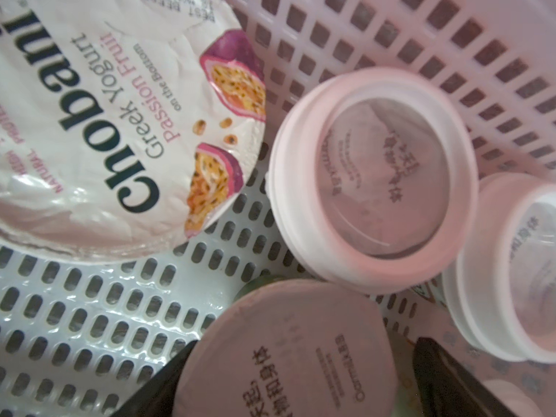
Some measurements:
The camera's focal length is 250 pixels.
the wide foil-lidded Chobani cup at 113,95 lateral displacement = 2.4 inches left
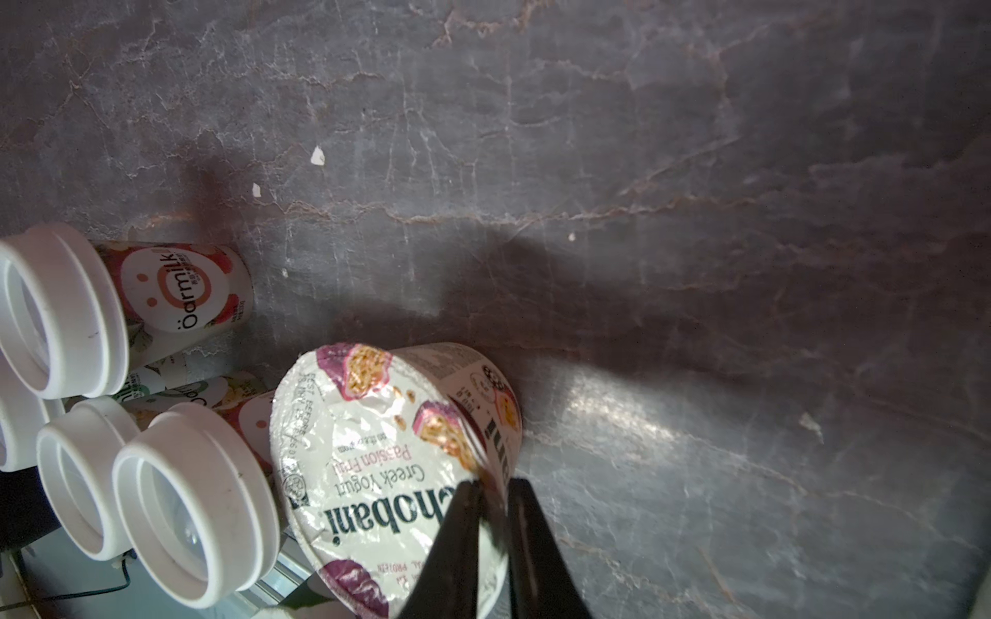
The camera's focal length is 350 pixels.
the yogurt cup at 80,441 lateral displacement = 6.8 inches left
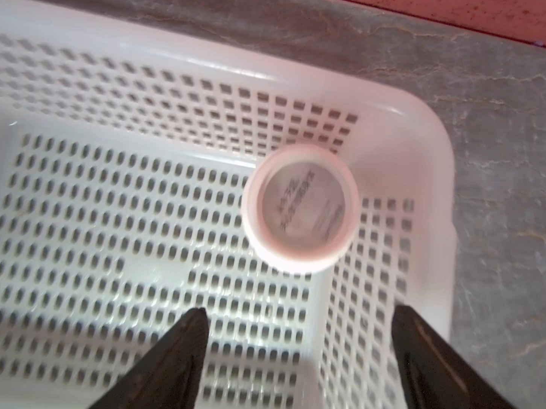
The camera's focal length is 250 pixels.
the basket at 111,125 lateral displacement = 5.8 inches left
